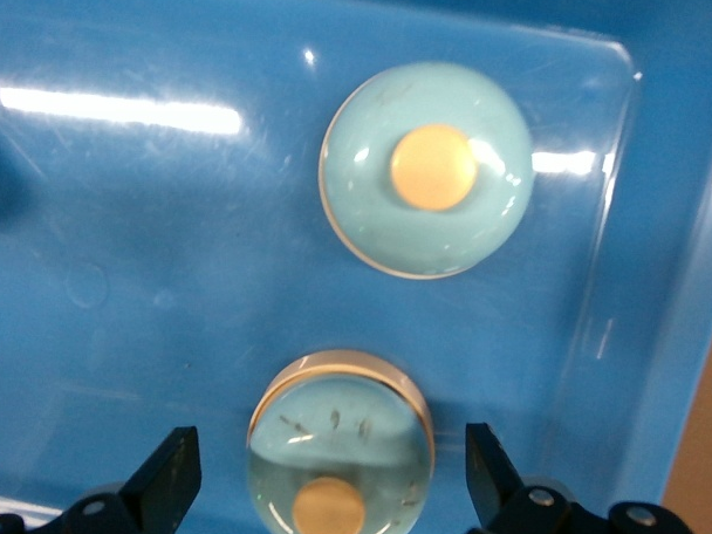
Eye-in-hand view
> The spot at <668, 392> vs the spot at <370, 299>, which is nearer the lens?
spot at <668, 392>
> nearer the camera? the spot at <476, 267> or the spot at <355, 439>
spot at <355, 439>
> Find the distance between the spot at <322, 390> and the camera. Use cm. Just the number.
13.7
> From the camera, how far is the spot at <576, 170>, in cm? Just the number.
14.3
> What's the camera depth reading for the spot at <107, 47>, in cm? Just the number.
15.0
